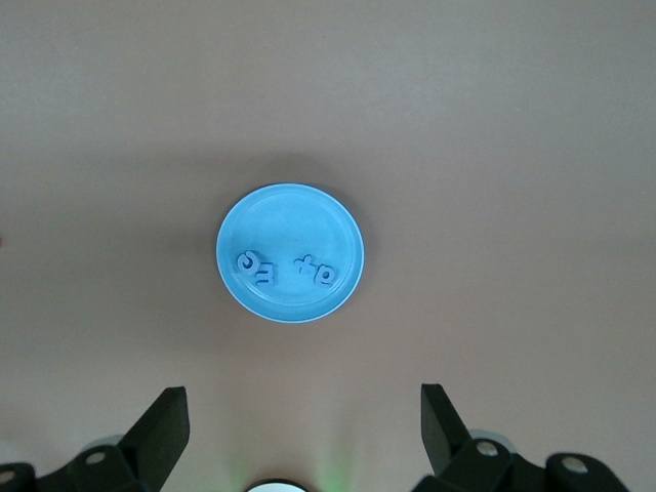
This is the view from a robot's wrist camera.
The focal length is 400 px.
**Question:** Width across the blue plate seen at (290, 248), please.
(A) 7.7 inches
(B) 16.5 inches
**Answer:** (A)

